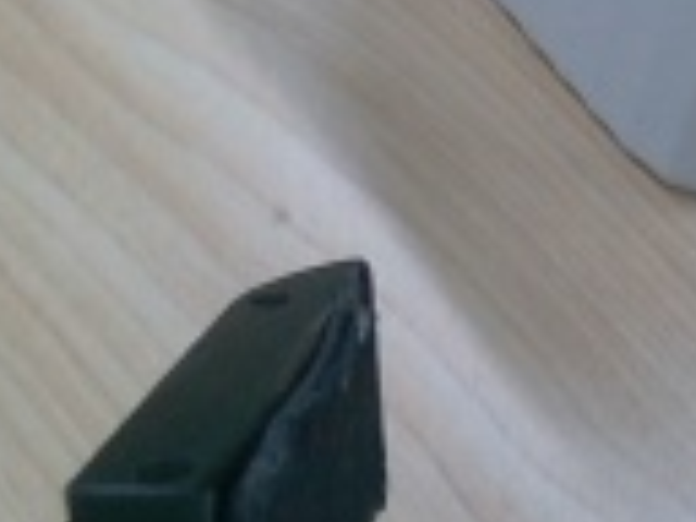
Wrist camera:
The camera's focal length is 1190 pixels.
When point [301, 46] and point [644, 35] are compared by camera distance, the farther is point [301, 46].
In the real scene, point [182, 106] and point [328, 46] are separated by three centimetres, point to point.
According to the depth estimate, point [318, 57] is twenty-six centimetres from the camera.
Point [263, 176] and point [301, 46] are three centimetres apart.
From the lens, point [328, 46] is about twenty-six centimetres away.
